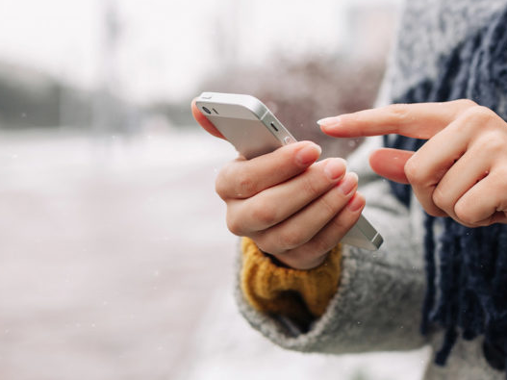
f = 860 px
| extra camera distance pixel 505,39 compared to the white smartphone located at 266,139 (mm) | 97 |
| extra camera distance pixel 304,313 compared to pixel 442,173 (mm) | 170 |
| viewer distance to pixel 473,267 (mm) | 563 |
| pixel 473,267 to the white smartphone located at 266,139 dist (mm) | 172 |
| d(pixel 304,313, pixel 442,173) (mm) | 212 |
